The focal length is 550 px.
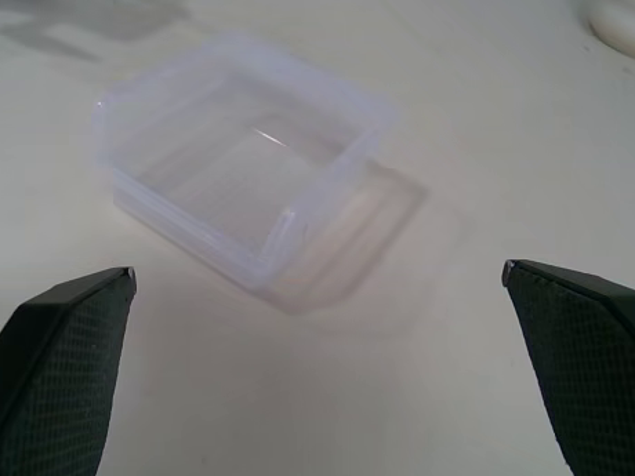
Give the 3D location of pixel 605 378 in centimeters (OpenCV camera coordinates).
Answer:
(3.8, 1.9, 7.6)

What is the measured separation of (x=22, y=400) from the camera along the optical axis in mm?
59

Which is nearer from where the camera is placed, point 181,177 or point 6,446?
point 6,446

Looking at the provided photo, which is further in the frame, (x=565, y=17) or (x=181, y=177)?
(x=565, y=17)

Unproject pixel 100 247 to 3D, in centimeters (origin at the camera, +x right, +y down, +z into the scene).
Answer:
(-9.3, 0.4, 22.7)

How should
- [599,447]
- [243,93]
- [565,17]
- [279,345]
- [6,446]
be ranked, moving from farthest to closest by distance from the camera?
[565,17] → [243,93] → [279,345] → [599,447] → [6,446]

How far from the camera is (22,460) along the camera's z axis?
5.9 cm

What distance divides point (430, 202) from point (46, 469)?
24.8 cm

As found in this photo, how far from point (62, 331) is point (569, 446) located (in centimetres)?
7.5

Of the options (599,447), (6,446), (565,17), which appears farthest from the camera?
(565,17)

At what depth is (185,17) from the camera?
0.376 metres

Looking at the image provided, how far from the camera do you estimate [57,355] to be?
0.068 m

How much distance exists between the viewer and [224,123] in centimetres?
29.9

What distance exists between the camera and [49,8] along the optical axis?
35.3 centimetres

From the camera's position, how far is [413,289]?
244 millimetres

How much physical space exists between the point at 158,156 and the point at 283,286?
99 millimetres

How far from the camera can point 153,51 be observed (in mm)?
338

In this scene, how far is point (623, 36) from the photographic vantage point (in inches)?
18.58

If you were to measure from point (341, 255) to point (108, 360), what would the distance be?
0.556 feet

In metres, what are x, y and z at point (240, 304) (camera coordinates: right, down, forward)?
(-0.031, 0.026, 0.220)

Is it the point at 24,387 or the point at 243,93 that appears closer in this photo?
the point at 24,387

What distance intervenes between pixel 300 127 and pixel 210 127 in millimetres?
50

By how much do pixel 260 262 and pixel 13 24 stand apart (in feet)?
0.805
